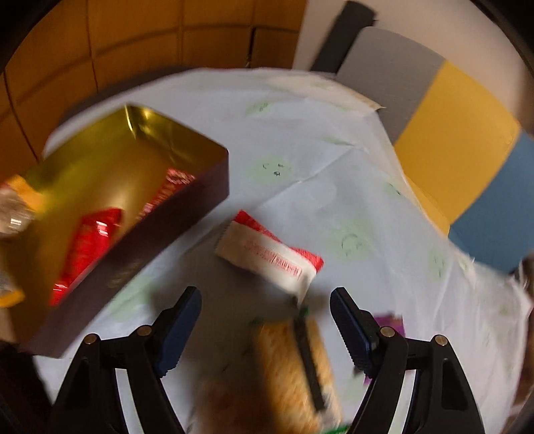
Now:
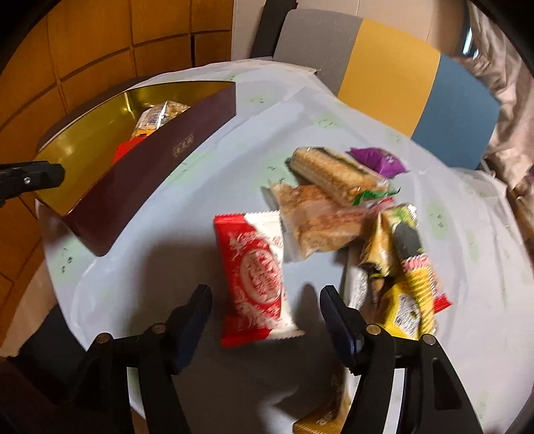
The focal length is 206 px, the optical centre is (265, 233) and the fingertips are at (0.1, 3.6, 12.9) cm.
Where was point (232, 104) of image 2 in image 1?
[224, 185]
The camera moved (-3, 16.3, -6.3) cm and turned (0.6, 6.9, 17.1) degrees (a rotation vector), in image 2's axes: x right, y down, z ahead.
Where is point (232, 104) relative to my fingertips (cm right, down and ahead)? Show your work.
Match in image 1: (224, 185)
Lens distortion: too large to triangulate
Estimated depth: about 25.0 cm
Right of the camera: about -4.6 cm
Down from the camera: about -18.4 cm
From the fingertips = (right, down, depth) - fingertips = (-4.6, -18.4, 25.0) - (0.1, 3.6, 12.9) = (-4.7, -22.0, 12.1) cm
Between the fingers? no
